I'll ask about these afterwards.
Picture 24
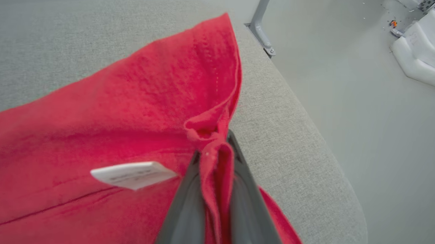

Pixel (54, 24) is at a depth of 219 millimeters.
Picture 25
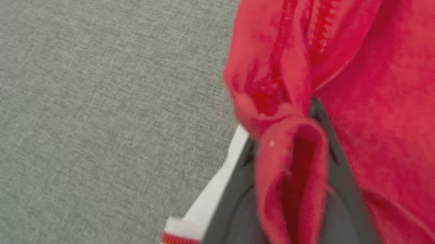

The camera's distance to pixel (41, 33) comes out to 207 millimeters.
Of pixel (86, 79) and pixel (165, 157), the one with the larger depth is pixel (86, 79).
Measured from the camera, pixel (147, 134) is 164 millimeters away.
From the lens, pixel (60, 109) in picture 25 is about 187 millimeters away.
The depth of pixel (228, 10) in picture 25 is 167 millimeters.
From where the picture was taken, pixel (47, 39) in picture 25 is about 204 millimeters away.
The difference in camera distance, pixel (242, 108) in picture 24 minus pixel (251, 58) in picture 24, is -54 millimeters.
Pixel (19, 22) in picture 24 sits 208 millimeters from the camera.
